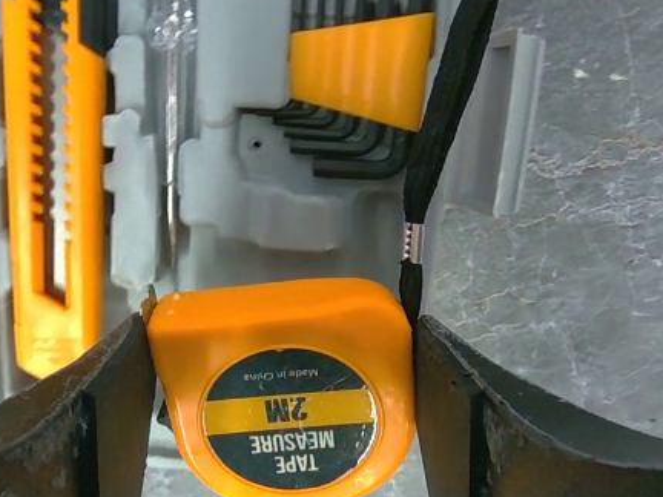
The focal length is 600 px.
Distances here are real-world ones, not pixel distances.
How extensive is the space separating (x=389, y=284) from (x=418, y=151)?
0.045 m

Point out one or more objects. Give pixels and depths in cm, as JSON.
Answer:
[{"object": "orange tape measure", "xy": [280, 411], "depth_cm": 13.4}]

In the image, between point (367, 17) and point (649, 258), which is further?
point (649, 258)

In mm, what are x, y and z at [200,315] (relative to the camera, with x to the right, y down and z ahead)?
(-29, 15, 132)

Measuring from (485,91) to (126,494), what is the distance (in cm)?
12.1

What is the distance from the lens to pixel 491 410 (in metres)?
0.091

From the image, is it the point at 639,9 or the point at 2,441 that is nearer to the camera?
the point at 2,441

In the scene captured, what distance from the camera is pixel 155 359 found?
0.132 meters

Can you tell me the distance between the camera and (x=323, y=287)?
137mm

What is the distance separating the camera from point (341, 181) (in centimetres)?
16.3

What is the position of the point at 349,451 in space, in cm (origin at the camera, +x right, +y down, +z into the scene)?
(0.4, 4.7, 13.7)

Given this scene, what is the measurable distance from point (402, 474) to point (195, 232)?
0.106 metres

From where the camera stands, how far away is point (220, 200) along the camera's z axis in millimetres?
160

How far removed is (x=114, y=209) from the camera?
158mm

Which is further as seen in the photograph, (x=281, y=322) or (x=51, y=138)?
(x=51, y=138)

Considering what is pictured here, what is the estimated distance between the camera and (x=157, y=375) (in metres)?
0.133

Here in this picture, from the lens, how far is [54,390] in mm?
94

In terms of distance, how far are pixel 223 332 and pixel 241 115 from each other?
0.197ft
